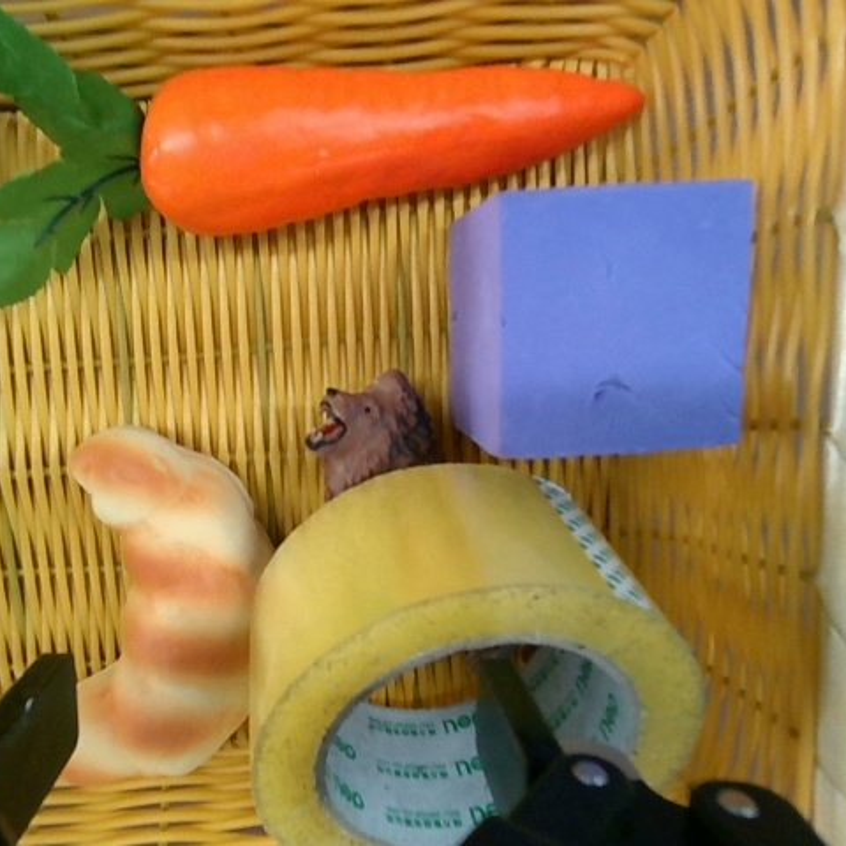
| the carrot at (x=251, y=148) side-to-side offset from the jaws | Left 1 cm |
| pre-approach fingertip alignment for the striped croissant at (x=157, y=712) | Left 4 cm / down 3 cm |
| the purple block L-R distance from jaws | Right 7 cm |
| jaws-to-tape translation | Right 4 cm / up 3 cm / back 1 cm |
| the striped croissant approach-axis distance ahead of gripper | 3 cm |
| up-down alignment to the carrot, tool frame | Up 13 cm |
